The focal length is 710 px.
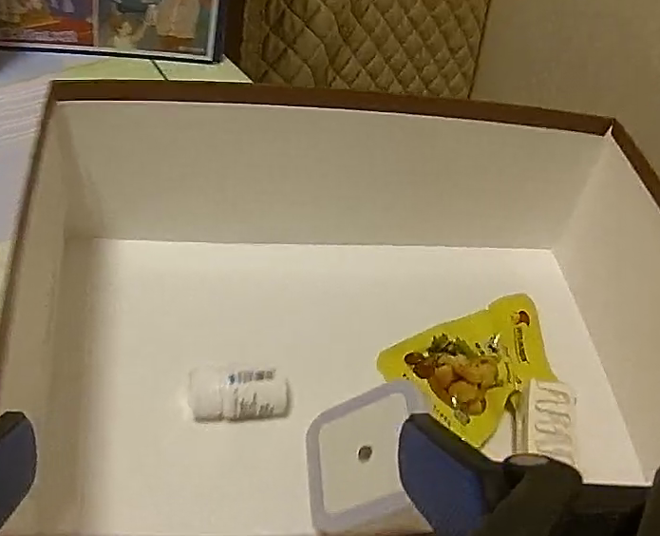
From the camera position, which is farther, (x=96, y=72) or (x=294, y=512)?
(x=96, y=72)

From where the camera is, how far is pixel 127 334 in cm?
38.2

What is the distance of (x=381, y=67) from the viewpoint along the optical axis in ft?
2.800

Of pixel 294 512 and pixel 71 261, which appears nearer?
pixel 294 512

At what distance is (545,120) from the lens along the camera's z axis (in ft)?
1.358

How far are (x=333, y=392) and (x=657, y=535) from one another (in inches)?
12.39

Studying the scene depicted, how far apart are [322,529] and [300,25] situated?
556mm

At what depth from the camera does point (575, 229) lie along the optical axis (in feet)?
1.551

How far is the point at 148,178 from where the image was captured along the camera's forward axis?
15.47 inches

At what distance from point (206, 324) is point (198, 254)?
0.176 ft

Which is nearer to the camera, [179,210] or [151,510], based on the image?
[151,510]

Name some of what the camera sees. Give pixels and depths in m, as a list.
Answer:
- blister pack (550, 420): 0.344 m
- yellow snack pouch (467, 371): 0.386 m
- white square case (358, 466): 0.315 m
- white box (334, 181): 0.419 m
- small white bottle (239, 392): 0.344 m

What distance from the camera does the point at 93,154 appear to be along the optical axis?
0.374 m

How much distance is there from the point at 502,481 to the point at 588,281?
0.383 meters

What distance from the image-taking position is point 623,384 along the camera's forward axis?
0.415m

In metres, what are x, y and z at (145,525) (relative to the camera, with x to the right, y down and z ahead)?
(-0.084, 0.122, 0.312)

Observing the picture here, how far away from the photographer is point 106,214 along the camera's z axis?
40.8 cm

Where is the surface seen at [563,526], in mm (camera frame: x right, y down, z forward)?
(32, 34, 87)
